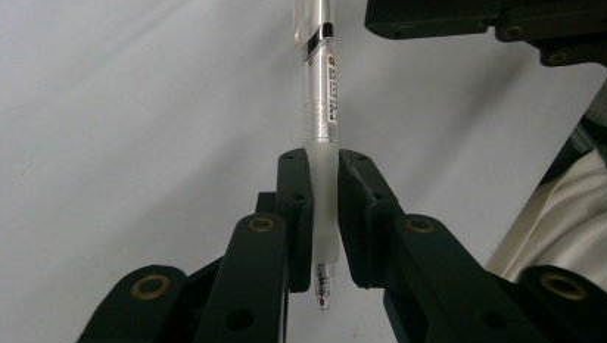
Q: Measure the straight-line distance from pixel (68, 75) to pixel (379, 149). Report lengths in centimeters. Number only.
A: 15.0
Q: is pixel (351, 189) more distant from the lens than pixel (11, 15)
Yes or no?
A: no
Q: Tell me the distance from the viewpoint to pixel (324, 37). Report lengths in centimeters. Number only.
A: 9.7
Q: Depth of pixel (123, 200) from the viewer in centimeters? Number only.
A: 13.4
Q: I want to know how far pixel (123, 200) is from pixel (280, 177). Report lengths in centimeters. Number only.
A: 8.4
